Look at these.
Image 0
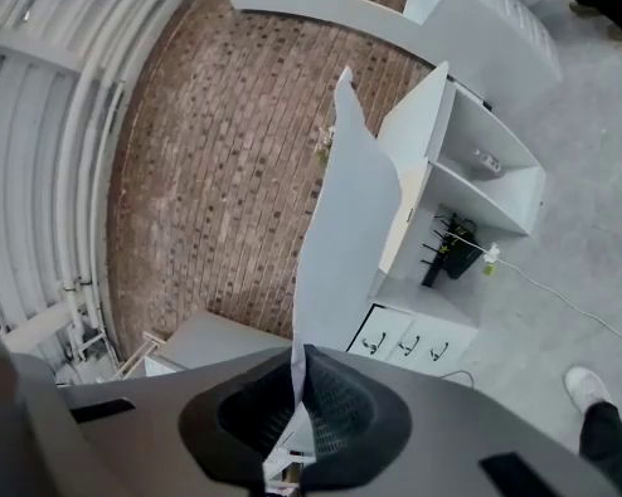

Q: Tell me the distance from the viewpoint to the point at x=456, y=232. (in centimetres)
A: Roughly 108.9 centimetres.
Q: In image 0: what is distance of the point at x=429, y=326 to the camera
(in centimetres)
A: Roughly 74.0 centimetres.
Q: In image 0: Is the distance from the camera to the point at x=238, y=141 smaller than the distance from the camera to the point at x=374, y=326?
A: No.
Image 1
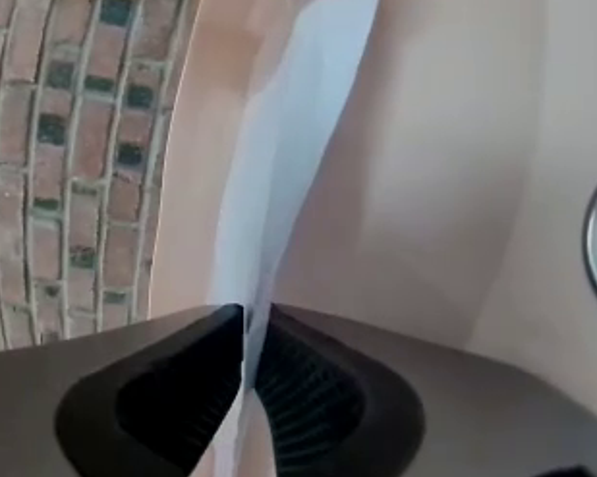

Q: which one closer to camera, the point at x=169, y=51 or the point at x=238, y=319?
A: The point at x=238, y=319.
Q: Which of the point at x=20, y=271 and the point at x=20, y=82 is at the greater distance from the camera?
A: The point at x=20, y=271.
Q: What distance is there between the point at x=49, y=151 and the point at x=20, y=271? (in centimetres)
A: Roughly 22.2 centimetres.
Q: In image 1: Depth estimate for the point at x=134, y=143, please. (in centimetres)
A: Roughly 36.6 centimetres.
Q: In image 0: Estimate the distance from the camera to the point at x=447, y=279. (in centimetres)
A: Roughly 114.2 centimetres.
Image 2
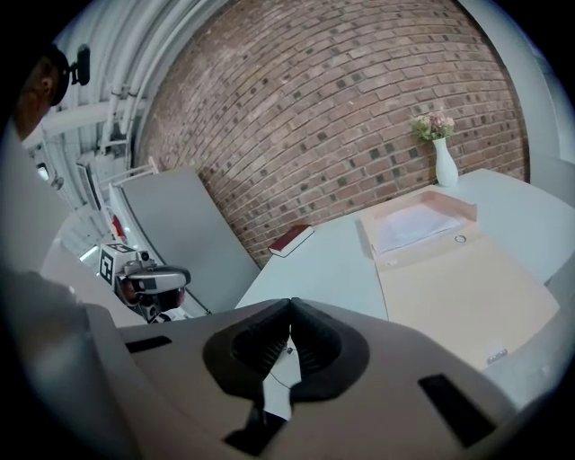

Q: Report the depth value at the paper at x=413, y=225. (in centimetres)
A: Roughly 35.4 centimetres.
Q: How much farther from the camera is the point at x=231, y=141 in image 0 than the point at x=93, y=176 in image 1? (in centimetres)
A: 71.3 centimetres.
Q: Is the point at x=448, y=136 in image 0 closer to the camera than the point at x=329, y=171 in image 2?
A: No.
